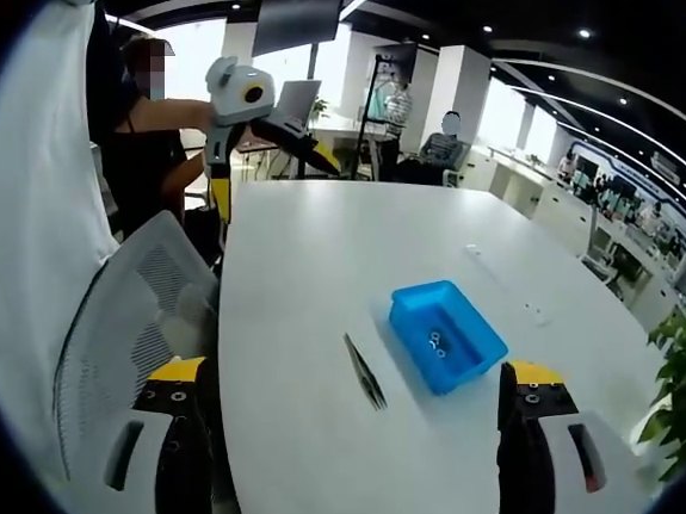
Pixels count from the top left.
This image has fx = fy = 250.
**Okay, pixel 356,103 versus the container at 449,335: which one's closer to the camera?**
the container at 449,335

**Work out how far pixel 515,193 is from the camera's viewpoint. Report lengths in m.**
about 2.809 meters

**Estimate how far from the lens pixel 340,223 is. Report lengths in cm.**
about 62.9 centimeters

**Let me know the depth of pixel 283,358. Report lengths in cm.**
about 31.0 centimeters

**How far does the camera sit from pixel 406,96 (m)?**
about 1.808 meters

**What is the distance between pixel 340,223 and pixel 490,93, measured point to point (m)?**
about 5.048 meters

